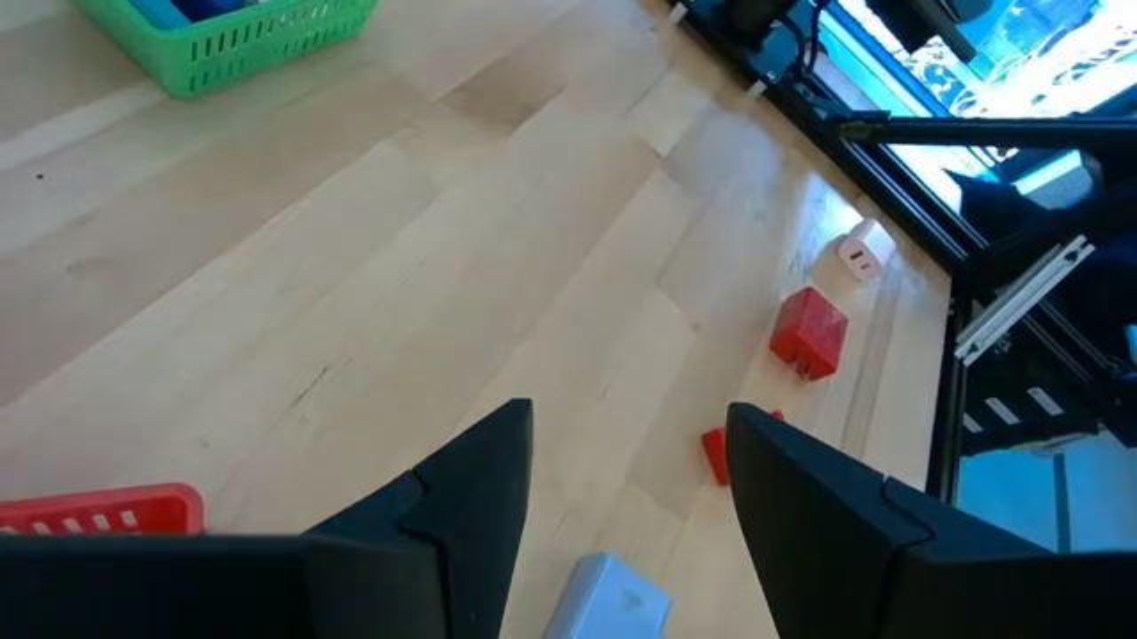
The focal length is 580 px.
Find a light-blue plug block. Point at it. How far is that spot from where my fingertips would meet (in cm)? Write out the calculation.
Where the fingertips would meet: pixel (627, 426), depth ≈ 11.0 cm
Light-blue plug block: pixel (613, 604), depth ≈ 26.8 cm
Forward = object depth − fingertip depth = 26.8 − 11.0 = 15.8 cm
Right of the fingertips ≈ 0.9 cm
Down from the fingertips ≈ 11.2 cm
Straight-line distance = √(forward² + right² + down²) = √(15.8² + 0.9² + 11.2²) = 19.4 cm
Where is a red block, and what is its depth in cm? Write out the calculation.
Pixel: (807, 339)
Edge pixels: (780, 309), (839, 360)
Size in pixels = √((839 − 780)² + (360 − 309)²) = 78 px
Physical size ≈ 5.7 cm
Depth = focal length × physical size ÷ size in pixels = 580 × 5.7 ÷ 78 = 42.4 cm
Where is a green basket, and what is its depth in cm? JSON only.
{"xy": [199, 55], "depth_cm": 27.2}
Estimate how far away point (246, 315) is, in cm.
26.9
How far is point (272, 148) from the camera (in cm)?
30.8
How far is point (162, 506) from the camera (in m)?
0.18
